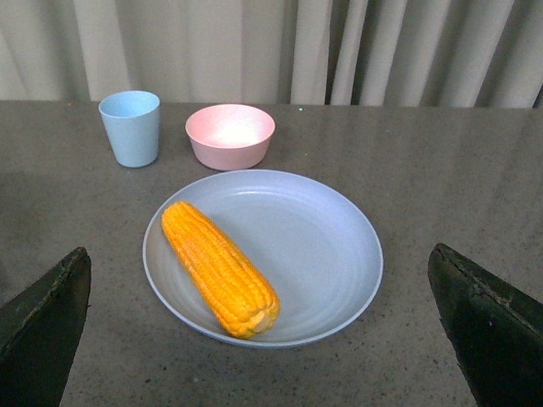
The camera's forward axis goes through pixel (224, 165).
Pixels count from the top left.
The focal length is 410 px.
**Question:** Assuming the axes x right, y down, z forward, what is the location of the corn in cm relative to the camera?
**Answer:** (1.4, 10.5, 31.5)

